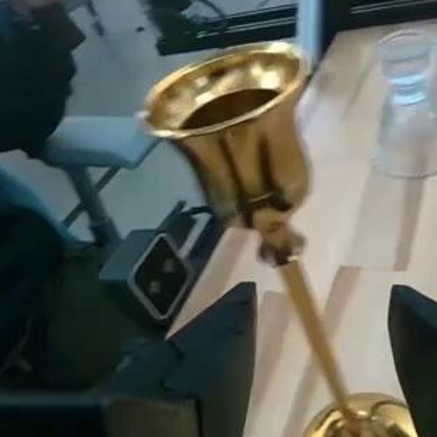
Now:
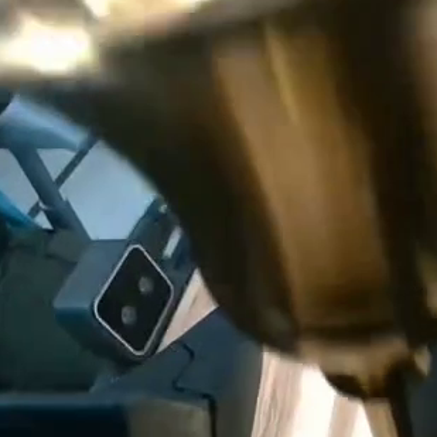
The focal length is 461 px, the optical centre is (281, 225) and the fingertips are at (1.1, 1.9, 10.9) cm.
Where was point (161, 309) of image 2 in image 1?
[180, 286]
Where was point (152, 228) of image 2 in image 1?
[176, 223]
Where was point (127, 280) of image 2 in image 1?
[156, 261]
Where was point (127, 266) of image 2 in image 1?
[156, 250]
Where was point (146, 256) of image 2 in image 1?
[169, 245]
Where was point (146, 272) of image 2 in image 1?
[169, 257]
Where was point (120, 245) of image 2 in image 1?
[151, 233]
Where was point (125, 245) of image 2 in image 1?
[154, 233]
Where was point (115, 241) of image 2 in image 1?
[147, 230]
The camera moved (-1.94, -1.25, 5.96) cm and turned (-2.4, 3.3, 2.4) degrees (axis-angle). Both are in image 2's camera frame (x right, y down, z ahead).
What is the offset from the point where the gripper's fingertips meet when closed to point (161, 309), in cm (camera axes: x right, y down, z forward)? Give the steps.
In image 1: (180, 286)
Lens distortion: small
Without the rotation = (180, 286) rotated by (2.4, -3.3, -2.4) degrees = (155, 272)
Disparity in y = 272 − 309 = -37 px
Pixels from centre = 272 − 225 = 47 px
Depth = (focal length × move down − pixels from centre × move ahead) ÷ disparity = (461 × (-1.25) − 47 × 5.96) ÷ (-37) = (-576.25 − 280.12) ÷ (-37) = -856.37 ÷ (-37) = 23.1 cm
Right of the camera = (x − centre x) × depth ÷ focal length = (161 − 281) × 23.1 ÷ 461 = -6.0 cm
Down from the camera = (y − centre y) × depth ÷ focal length = (309 − 225) × 23.1 ÷ 461 = 4.2 cm
Offset = (right, down, depth) − fingertips = (-6.0, 4.2, 23.1) − (1.1, 1.9, 10.9) = (-7.1, 2.3, 12.2) cm
Between the fingers? no
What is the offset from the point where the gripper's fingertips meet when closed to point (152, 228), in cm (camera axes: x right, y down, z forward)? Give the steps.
In image 1: (176, 223)
Lens distortion: small
Without the rotation = (176, 223) rotated by (2.4, -3.3, -2.4) degrees = (147, 209)
Disparity in y = 209 − 228 = -19 px
Pixels from centre = 209 − 225 = -16 px
Depth = (focal length × move down − pixels from centre × move ahead) ÷ disparity = (461 × (-1.25) − (-16) × 5.96) ÷ (-19) = (-576.25 − (-95.36)) ÷ (-19) = -480.89 ÷ (-19) = 25.3 cm
Right of the camera = (x − centre x) × depth ÷ focal length = (152 − 281) × 25.3 ÷ 461 = -7.1 cm
Down from the camera = (y − centre y) × depth ÷ focal length = (228 − 225) × 25.3 ÷ 461 = 0.2 cm
Offset = (right, down, depth) − fingertips = (-7.1, 0.2, 25.3) − (1.1, 1.9, 10.9) = (-8.2, -1.7, 14.4) cm
Between the fingers? no
